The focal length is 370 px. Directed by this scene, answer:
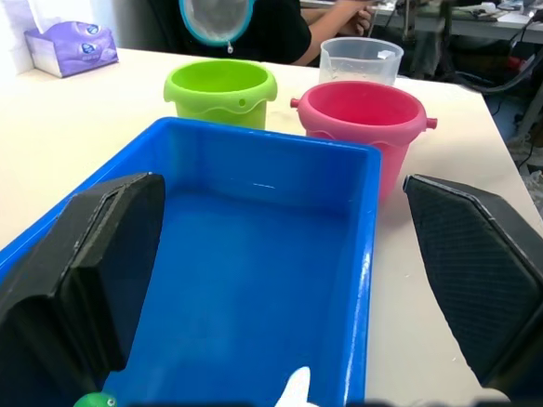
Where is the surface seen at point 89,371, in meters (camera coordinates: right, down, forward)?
(-0.032, 0.030, 0.063)

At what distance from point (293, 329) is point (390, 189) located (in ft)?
0.605

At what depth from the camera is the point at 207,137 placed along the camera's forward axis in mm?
309

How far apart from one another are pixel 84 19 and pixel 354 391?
0.772 metres

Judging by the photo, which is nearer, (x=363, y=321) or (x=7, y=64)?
(x=363, y=321)

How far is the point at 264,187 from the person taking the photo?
12.69 inches

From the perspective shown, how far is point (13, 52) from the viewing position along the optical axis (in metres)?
0.614

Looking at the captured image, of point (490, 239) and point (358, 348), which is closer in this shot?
point (490, 239)

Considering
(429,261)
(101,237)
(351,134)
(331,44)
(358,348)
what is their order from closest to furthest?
(101,237)
(429,261)
(358,348)
(351,134)
(331,44)

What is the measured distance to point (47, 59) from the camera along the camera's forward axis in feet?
2.003

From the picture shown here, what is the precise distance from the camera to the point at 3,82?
2.013ft

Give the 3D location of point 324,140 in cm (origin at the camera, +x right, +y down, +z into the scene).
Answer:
(4.2, -5.0, 28.9)

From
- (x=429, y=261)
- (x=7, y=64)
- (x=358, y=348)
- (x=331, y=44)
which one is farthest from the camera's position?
(x=7, y=64)

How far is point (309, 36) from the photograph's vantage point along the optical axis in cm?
95.2

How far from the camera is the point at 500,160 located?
42.8 cm

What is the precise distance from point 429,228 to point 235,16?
0.320 meters

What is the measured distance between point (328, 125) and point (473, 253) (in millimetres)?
237

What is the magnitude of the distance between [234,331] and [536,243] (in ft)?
0.614

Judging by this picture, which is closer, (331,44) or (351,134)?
(351,134)

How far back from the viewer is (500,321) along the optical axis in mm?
63

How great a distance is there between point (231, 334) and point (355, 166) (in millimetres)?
158

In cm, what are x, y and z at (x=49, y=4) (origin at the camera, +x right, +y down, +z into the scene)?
(-38.8, -34.9, 61.6)

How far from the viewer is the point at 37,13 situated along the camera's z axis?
60.8 centimetres
